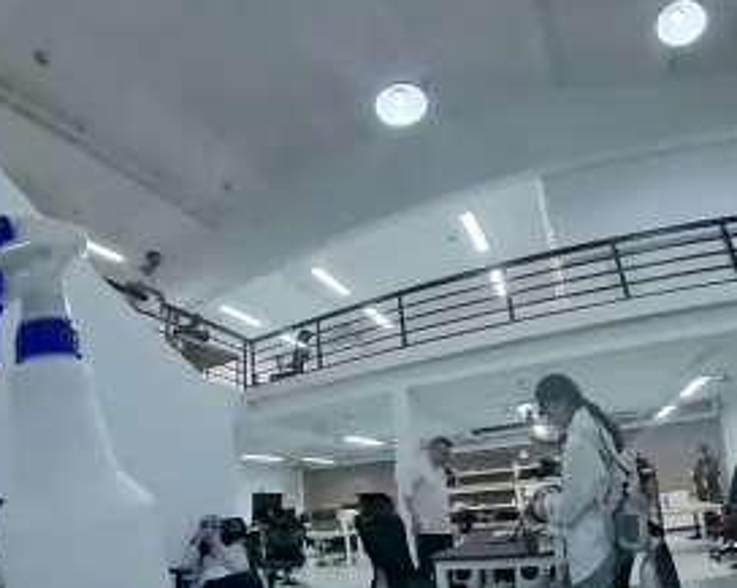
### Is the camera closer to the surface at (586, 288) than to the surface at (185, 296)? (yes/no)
Yes

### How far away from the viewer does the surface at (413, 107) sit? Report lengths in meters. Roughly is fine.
3.7

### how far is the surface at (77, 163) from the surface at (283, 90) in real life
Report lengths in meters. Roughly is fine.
2.7

